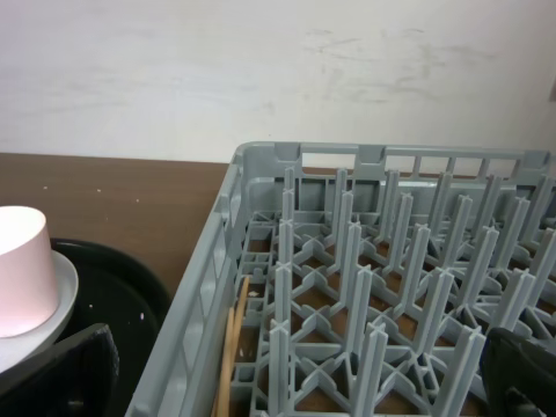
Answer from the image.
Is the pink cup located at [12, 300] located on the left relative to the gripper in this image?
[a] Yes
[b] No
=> a
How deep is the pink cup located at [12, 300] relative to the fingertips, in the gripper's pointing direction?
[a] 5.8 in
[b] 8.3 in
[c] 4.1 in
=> a
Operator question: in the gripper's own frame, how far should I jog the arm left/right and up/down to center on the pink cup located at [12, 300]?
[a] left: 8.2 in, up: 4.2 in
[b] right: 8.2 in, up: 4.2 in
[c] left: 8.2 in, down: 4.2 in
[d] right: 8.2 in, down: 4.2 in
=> c
